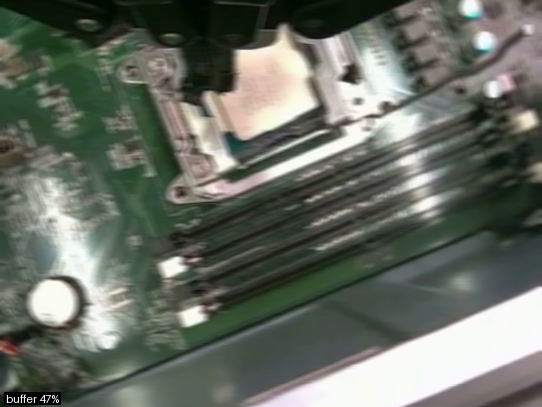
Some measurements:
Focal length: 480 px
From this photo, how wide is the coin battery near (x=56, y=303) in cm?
2.5

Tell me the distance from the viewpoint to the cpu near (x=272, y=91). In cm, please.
19.8

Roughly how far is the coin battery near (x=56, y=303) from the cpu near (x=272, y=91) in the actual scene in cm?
12.6

